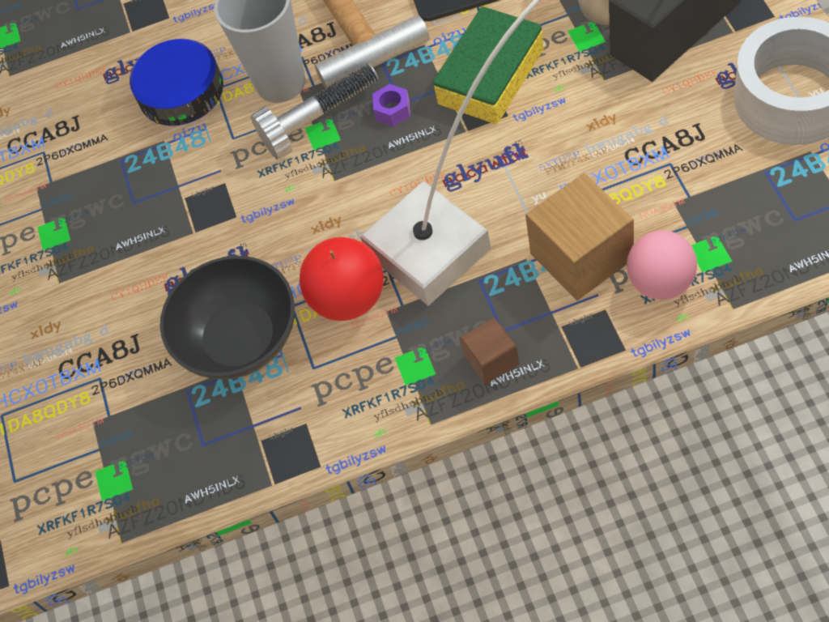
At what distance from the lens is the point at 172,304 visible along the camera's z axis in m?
1.136

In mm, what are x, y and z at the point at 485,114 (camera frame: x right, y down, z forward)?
(65, -179, 1214)

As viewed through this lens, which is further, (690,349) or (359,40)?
(359,40)

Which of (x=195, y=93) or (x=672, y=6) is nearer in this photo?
(x=672, y=6)

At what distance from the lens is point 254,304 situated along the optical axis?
3.795 ft

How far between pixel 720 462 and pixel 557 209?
30.75 inches

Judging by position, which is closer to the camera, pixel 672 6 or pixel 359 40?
pixel 672 6

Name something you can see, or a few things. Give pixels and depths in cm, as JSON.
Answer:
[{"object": "sponge", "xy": [500, 70], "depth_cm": 120.7}, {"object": "cup", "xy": [265, 44], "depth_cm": 118.9}]

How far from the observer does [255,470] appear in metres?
1.082

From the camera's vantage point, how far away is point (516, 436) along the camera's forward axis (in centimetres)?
182.0

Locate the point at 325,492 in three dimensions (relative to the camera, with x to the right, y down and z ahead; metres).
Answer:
(-0.072, 0.146, 1.071)

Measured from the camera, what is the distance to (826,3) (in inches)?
83.16

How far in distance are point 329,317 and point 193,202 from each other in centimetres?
20.5

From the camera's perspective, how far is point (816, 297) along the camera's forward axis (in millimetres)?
1086

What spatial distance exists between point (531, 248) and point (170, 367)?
1.069 feet

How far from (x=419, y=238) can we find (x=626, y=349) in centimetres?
19.7

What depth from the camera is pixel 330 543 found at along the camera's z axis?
5.847 feet

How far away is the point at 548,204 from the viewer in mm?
1094
